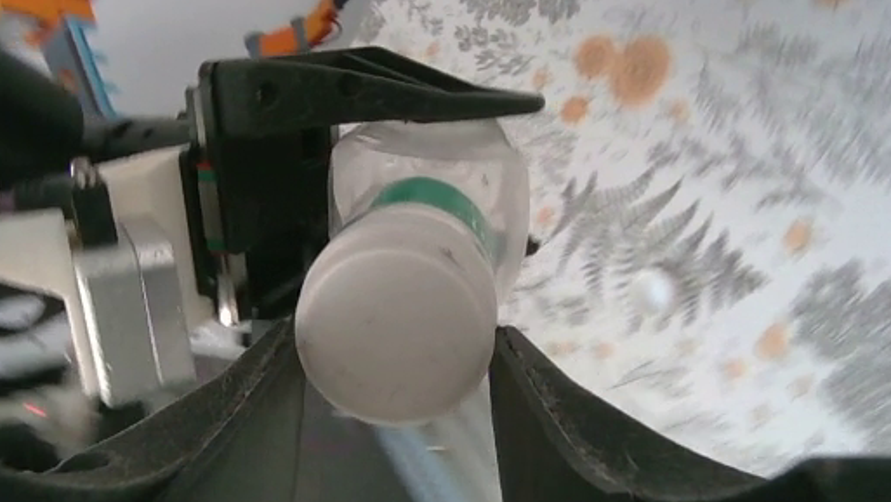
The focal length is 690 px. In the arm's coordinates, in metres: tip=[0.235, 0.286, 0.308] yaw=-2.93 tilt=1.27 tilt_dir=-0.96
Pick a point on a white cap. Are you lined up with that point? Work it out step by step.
White cap: pixel (391, 311)
Going straight down, the gripper lands at: (877, 367)
Error right in the image ≈ 0.016 m (as if seen from straight overhead; perspective puts the point's pixel left of the landing spot)
Error up in the image ≈ 0.003 m
Image right, in the arm's axes = (cos(yaw), sin(yaw)) = (cos(-2.93), sin(-2.93)) = (-0.978, -0.210)
Image up, in the arm's axes = (-sin(yaw), cos(yaw)) = (0.210, -0.978)
Move = error right * image right + error up * image up = 0.016 * (-0.978, -0.210) + 0.003 * (0.210, -0.978) = (-0.015, -0.006) m
Target = tip + move = (0.235, 0.286) + (-0.015, -0.006) = (0.220, 0.280) m
Distance to move = sqrt((-0.015)^2 + (-0.006)^2) = 0.016 m
Lined up (within 0.02 m)? 0.016 < 0.02, so yes
